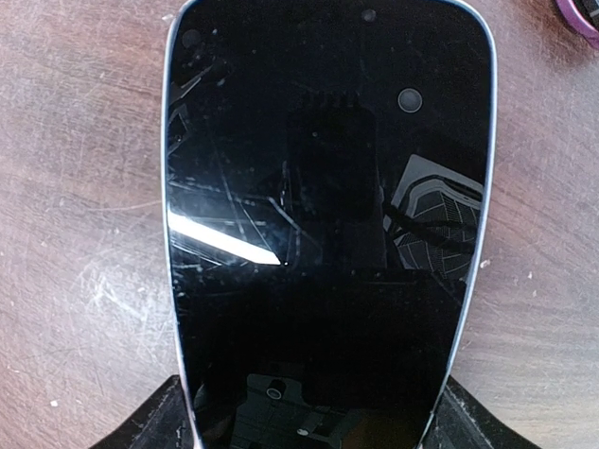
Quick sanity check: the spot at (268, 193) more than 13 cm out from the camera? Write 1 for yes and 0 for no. 0
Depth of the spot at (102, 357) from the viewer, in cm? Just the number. 10
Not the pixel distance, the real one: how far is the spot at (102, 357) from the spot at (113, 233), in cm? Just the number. 5
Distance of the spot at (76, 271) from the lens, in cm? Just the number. 9
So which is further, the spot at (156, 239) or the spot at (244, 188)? spot at (156, 239)
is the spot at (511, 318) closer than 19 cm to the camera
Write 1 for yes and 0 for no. 1
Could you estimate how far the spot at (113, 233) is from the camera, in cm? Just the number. 9
